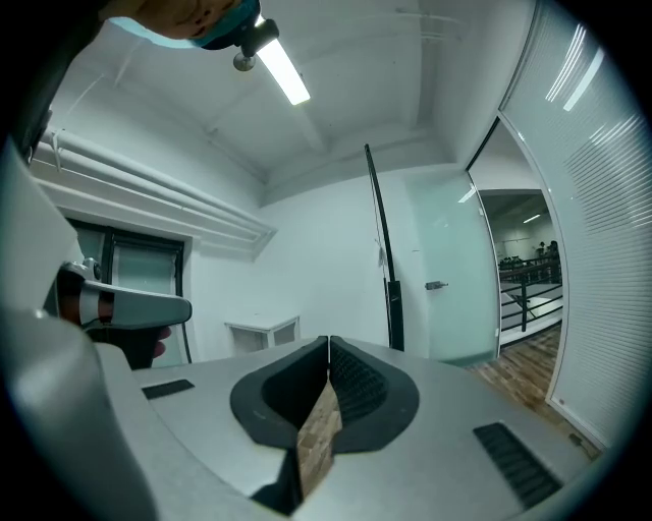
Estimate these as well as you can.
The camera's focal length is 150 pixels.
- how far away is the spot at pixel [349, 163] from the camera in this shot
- 214 cm
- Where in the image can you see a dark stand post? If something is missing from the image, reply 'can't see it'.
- [396, 311]
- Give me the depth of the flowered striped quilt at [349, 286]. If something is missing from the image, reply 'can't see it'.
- can't see it
